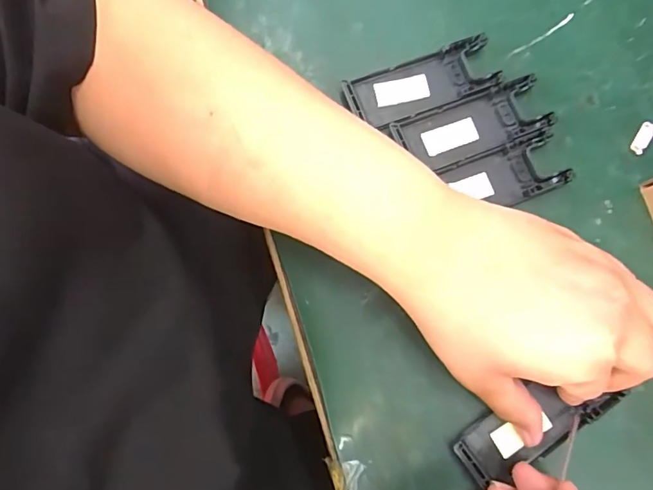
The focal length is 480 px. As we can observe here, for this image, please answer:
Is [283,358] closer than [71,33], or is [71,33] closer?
[71,33]

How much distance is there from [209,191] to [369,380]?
148 millimetres

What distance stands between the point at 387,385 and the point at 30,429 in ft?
0.613

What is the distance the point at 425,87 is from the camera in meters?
0.324

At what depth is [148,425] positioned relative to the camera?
0.888 ft

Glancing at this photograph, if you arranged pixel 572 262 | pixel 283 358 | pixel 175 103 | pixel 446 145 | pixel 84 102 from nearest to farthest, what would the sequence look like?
pixel 572 262, pixel 175 103, pixel 84 102, pixel 446 145, pixel 283 358

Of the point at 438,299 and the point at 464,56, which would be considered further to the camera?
the point at 464,56

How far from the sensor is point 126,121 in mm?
274

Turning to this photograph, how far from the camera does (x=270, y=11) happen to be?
0.339 m

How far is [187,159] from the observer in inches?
10.50

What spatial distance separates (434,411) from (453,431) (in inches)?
0.61

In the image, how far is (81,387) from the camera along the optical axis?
25.6 cm

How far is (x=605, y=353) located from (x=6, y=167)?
276 millimetres

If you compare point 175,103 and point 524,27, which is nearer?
point 175,103

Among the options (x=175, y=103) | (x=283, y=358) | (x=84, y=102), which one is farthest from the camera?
(x=283, y=358)

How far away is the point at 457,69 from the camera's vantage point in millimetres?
326

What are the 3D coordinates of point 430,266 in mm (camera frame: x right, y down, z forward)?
(48, 10, 225)

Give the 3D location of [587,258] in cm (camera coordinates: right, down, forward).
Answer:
(12.1, 0.6, 22.4)

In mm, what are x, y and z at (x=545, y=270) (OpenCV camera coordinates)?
(99, 11, 219)

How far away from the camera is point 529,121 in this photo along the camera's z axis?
31.4cm

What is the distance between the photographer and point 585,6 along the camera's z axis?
33.8 cm

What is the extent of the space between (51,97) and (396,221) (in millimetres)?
209

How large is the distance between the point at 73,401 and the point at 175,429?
0.187 ft
